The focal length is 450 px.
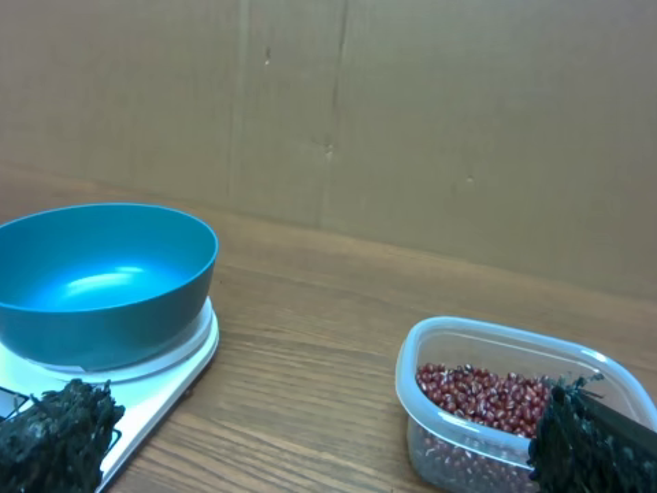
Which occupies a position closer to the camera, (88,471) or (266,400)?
(88,471)

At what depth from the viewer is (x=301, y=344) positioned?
409 millimetres

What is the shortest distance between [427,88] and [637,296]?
38.3cm

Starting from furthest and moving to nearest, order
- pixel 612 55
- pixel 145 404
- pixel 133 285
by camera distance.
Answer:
1. pixel 612 55
2. pixel 133 285
3. pixel 145 404

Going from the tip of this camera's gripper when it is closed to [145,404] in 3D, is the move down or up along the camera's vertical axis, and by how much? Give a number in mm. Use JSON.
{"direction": "down", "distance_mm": 72}

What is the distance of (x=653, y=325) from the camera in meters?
0.508

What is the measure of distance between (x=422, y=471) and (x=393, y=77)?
1.468 ft

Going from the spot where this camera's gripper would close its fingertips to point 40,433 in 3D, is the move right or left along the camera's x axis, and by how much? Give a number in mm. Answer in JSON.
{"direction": "left", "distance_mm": 47}

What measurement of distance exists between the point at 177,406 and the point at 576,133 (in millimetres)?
517

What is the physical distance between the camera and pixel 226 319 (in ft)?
1.409

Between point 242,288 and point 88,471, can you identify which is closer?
point 88,471

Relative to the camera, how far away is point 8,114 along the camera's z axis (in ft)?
2.383

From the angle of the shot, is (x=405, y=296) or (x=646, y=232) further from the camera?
(x=646, y=232)

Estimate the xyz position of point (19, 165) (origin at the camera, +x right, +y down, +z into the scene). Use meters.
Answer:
(-0.531, -0.140, 0.759)

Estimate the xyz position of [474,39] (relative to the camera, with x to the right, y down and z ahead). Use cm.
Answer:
(17.1, -24.3, 51.5)

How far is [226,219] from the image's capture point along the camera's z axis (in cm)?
64.8

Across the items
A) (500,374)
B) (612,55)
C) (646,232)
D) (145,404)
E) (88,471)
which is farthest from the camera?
(646,232)

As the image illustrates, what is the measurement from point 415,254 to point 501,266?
11.8 centimetres

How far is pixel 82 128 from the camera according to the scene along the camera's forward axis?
699mm

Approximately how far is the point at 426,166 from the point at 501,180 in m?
0.097

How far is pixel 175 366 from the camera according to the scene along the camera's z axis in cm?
33.1

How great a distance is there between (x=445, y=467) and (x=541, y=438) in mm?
197

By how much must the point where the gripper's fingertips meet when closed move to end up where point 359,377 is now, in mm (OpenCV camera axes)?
(26, 77, 282)

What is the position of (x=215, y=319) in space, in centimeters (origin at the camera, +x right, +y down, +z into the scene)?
(-9.8, 6.4, 38.8)

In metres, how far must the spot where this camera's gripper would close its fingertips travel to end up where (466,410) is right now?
0.227

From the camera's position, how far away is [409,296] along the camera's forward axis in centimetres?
50.9

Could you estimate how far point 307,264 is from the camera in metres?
0.551
